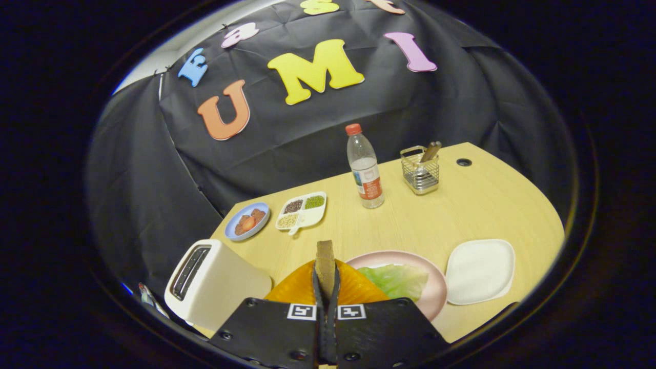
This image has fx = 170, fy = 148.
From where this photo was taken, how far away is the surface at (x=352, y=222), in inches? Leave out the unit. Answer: 16.0
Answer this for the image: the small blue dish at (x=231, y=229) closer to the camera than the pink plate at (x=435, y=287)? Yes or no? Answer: No.
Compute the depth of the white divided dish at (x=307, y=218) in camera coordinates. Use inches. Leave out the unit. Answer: 17.8
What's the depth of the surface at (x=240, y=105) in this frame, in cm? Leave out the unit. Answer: 57.9
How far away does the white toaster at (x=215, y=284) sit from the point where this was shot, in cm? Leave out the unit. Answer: 13.6
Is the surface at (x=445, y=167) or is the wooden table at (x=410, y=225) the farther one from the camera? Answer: surface at (x=445, y=167)
